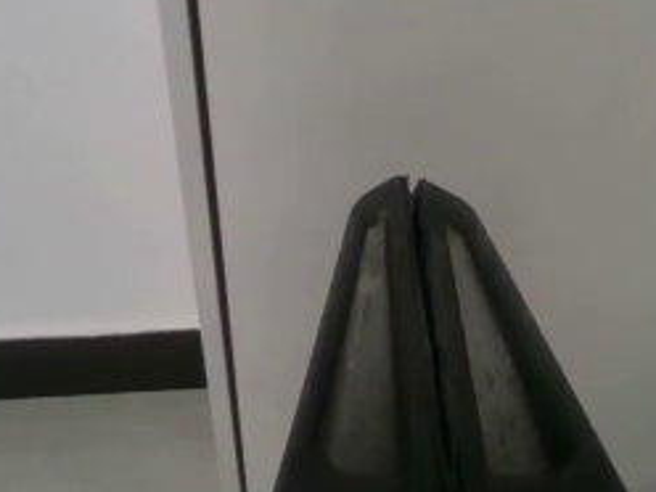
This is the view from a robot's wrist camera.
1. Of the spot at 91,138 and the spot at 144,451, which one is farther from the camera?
the spot at 144,451
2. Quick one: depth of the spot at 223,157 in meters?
0.337 m
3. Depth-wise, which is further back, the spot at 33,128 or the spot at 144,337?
the spot at 144,337
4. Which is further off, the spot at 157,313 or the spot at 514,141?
the spot at 157,313
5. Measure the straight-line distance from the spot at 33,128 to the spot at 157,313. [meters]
0.212 m
